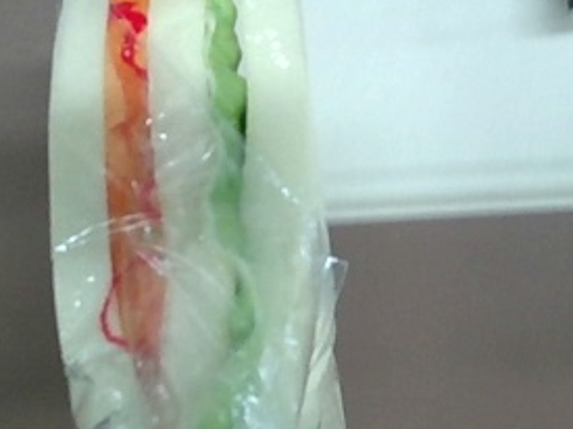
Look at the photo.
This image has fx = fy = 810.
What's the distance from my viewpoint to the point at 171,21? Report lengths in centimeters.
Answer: 14.8 cm
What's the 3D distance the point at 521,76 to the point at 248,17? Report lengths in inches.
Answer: 8.5 in
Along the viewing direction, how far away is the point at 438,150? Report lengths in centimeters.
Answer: 34.7 cm
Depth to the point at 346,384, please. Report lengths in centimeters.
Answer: 37.6 cm
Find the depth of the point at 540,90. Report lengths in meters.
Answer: 0.340 m
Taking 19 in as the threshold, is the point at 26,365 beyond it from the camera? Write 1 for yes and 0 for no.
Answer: 0
